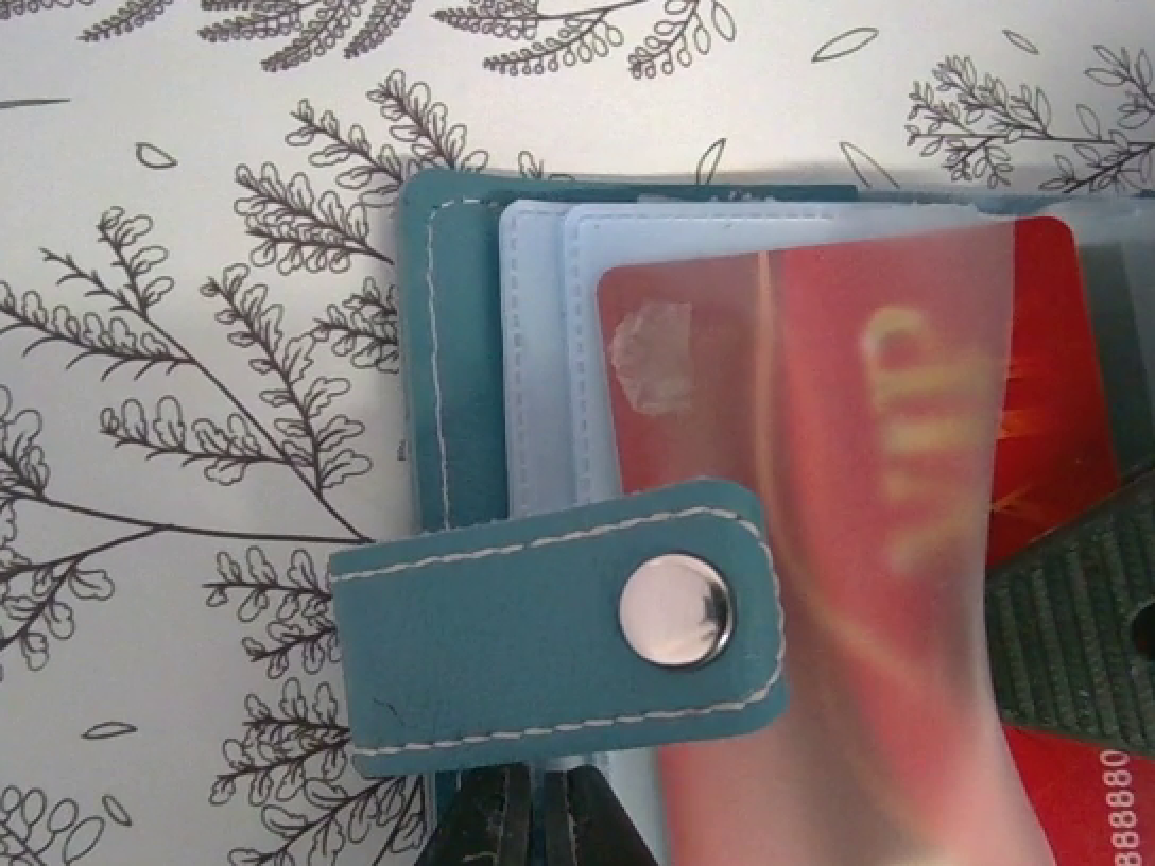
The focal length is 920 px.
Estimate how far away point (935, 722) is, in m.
0.098
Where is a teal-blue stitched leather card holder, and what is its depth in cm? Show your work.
Location: (502, 673)
Endpoints: (344, 657), (778, 599)
Span in pixels = √((778 - 344)² + (657 - 599)²) = 438 px
Actual span ≈ 3.8 cm
Distance from the camera = focal length × actual span / span in pixels = 920 × 3.8 / 438 = 8.0 cm
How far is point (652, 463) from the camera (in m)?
0.098
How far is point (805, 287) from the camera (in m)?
0.101
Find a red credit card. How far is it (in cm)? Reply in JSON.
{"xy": [801, 285], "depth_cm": 10.1}
